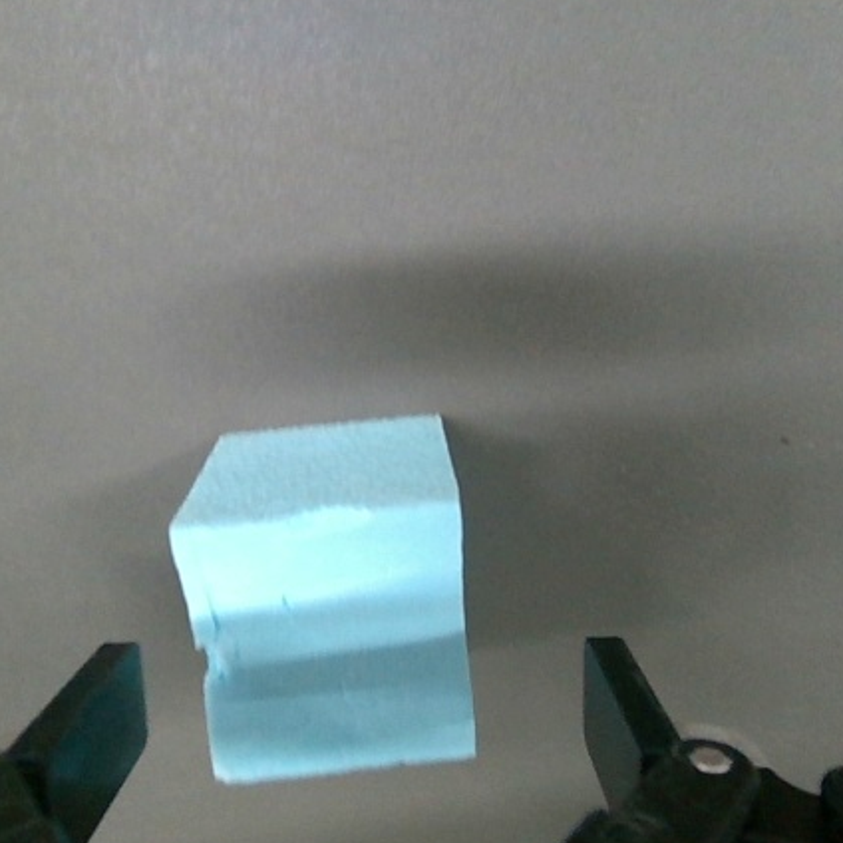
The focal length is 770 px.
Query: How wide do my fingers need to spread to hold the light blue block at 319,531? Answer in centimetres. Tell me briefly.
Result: Measured across, the light blue block at 319,531 comes to 5.3 cm.
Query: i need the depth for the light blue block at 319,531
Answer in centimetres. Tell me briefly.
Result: The light blue block at 319,531 lies at roughly 14.7 cm from the camera.
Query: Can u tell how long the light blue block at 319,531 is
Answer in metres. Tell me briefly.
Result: From one end to the other, the light blue block at 319,531 is roughly 0.080 m.
